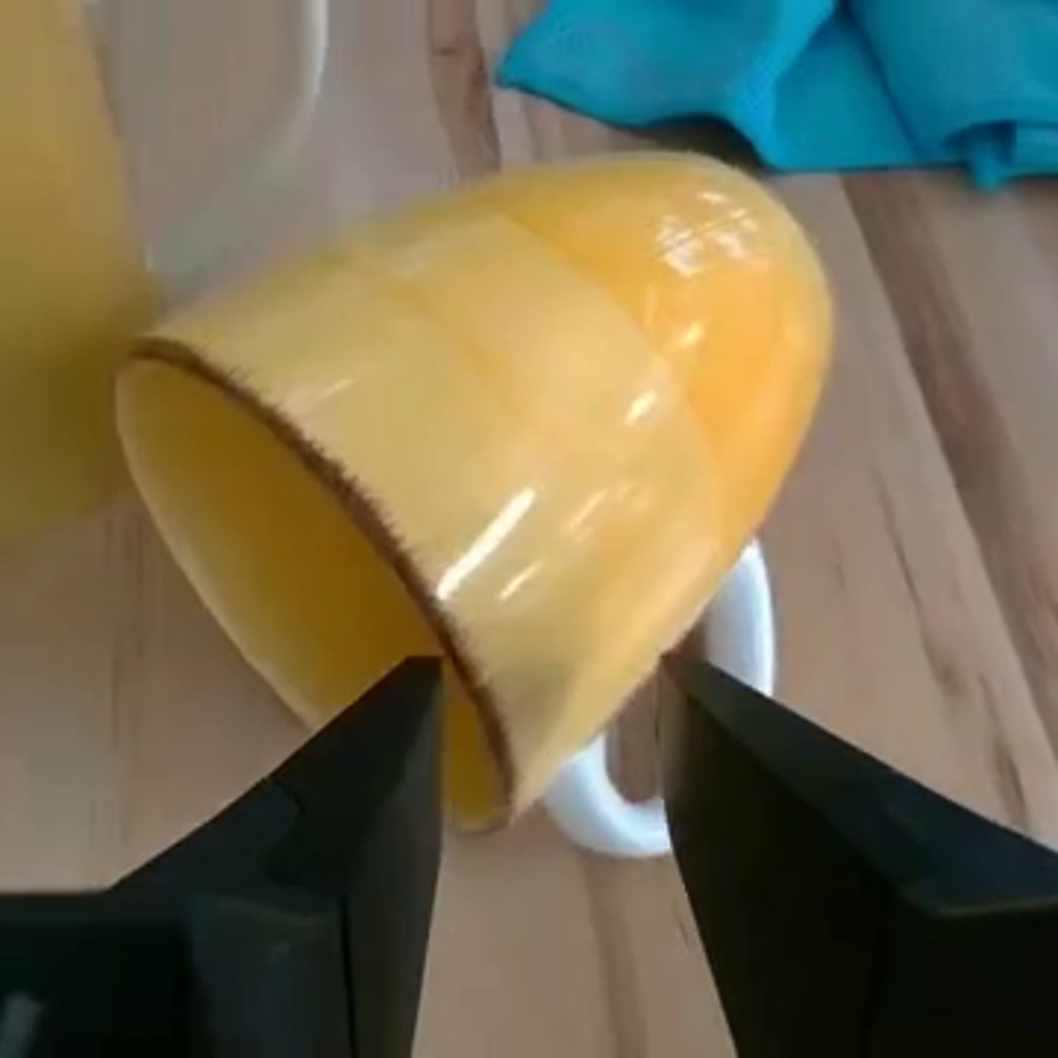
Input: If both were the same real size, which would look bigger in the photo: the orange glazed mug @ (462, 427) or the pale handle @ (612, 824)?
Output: the orange glazed mug
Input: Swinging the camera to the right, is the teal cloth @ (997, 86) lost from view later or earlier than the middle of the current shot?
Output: later
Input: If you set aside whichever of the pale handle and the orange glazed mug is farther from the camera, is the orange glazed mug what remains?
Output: yes
